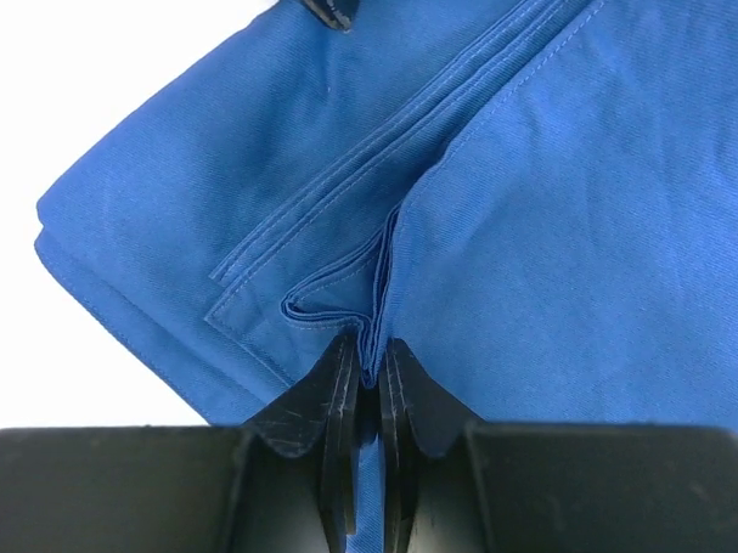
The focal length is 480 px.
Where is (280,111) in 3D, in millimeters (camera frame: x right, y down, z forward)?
(-27, -50, 144)

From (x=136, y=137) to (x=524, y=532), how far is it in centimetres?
15.3

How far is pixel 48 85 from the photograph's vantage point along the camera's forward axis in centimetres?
15.7

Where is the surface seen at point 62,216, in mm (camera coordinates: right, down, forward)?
(-97, -19, 150)

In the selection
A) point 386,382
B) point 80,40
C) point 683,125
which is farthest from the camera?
point 80,40

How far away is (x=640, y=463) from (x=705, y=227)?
0.129 metres

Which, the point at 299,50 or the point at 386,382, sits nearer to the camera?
the point at 386,382

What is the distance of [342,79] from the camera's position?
0.145 metres

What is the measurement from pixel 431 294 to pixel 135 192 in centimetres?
9.7

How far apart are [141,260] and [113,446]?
133mm

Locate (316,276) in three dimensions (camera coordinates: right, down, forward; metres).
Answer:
(-0.016, 0.000, 0.150)

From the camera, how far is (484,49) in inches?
5.35

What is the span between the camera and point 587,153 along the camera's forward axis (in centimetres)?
13.8

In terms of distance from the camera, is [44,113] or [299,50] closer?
[299,50]

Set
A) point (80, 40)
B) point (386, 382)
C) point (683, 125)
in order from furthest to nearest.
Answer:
1. point (80, 40)
2. point (683, 125)
3. point (386, 382)

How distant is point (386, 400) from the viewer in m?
0.098

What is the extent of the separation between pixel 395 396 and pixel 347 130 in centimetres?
8.7

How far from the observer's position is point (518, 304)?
14.7 cm

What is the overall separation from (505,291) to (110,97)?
0.143 metres

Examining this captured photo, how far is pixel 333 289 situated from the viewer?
0.149 m

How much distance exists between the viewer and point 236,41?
138 mm

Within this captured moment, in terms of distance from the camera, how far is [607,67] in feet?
0.435

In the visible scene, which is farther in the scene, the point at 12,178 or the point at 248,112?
the point at 12,178
